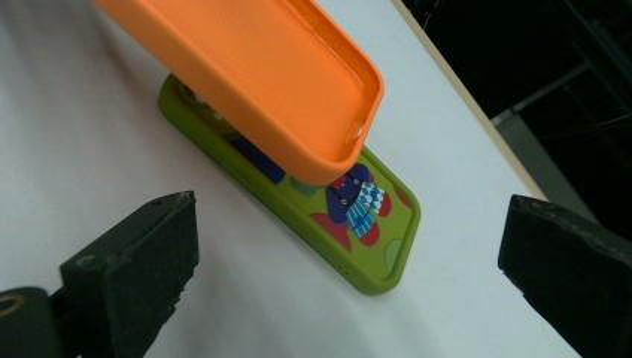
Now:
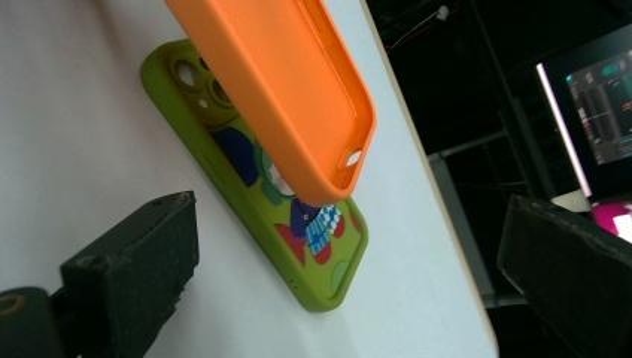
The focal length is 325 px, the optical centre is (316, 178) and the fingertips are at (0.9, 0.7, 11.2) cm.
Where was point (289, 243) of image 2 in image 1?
[330, 230]
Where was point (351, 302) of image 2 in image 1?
[414, 279]
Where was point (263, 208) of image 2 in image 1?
[294, 200]
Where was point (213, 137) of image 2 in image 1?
[233, 145]
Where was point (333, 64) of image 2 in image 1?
[326, 42]
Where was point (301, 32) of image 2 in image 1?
[285, 18]
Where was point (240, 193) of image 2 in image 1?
[268, 190]
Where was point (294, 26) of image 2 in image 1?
[275, 16]
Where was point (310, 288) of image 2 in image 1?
[361, 271]
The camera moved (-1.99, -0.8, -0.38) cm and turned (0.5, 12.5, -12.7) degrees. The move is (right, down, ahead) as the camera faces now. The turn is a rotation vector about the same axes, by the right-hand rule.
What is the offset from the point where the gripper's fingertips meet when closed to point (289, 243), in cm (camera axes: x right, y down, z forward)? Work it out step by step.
In image 1: (330, 230)
Lens distortion: small
Corrected for the turn = (330, 230) rotated by (-0.5, -12.5, 12.7) degrees = (247, 228)
Shift in x = 247 - 289 = -42 px
Pixels from centre = 247 - 316 = -69 px
Depth = (focal length * move right - pixels from centre * move ahead) / shift = (325 * (-1.99) - (-69) * (-0.38)) / (-42) = (-646.75 - 26.22) / (-42) = -672.97 / (-42) = 16.0 cm
Right of the camera = (x - centre x) * depth / focal length = (289 - 316) * 16.0 / 325 = -1.3 cm
Down from the camera = (y - centre y) * depth / focal length = (243 - 178) * 16.0 / 325 = 3.2 cm
Offset = (right, down, depth) - fingertips = (-1.3, 3.2, 16.0) - (0.9, 0.7, 11.2) = (-2.2, 2.5, 4.8) cm
Would the fingertips close on that exact spot? no
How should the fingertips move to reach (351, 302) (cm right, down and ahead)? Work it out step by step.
In image 1: (414, 279)
Lens distortion: small
Corrected for the turn = (414, 279) rotated by (-0.5, -12.5, 12.7) degrees = (317, 290)
Shift in x = 317 - 351 = -34 px
Pixels from centre = 317 - 316 = 1 px
Depth = (focal length * move right - pixels from centre * move ahead) / shift = (325 * (-1.99) - 1 * (-0.38)) / (-34) = (-646.75 - (-0.38)) / (-34) = -646.37 / (-34) = 19.0 cm
Right of the camera = (x - centre x) * depth / focal length = (351 - 316) * 19.0 / 325 = 2.0 cm
Down from the camera = (y - centre y) * depth / focal length = (302 - 178) * 19.0 / 325 = 7.2 cm
Offset = (right, down, depth) - fingertips = (2.0, 7.2, 19.0) - (0.9, 0.7, 11.2) = (1.1, 6.5, 7.8) cm
Would the fingertips close on that exact spot? no
